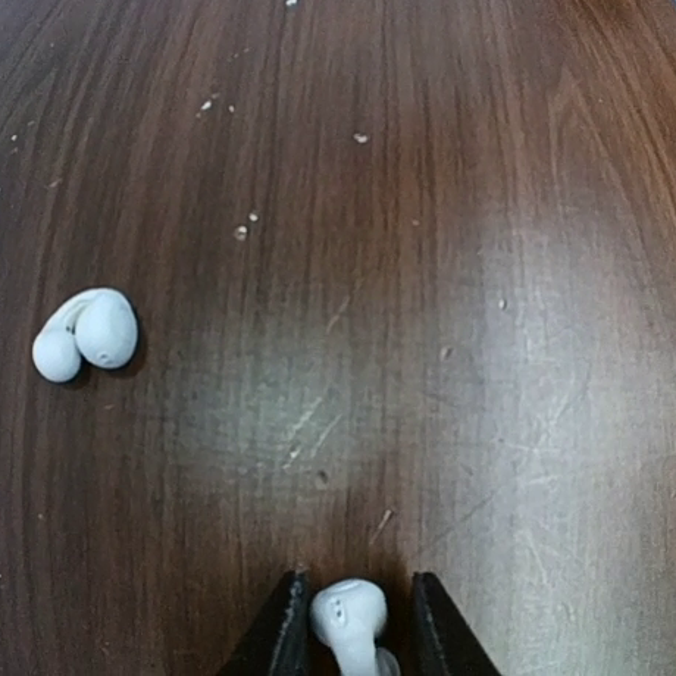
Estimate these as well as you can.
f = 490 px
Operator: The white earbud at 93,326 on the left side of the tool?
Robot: Yes
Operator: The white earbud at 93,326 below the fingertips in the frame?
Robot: No
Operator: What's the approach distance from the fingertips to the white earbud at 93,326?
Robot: 2.9 cm
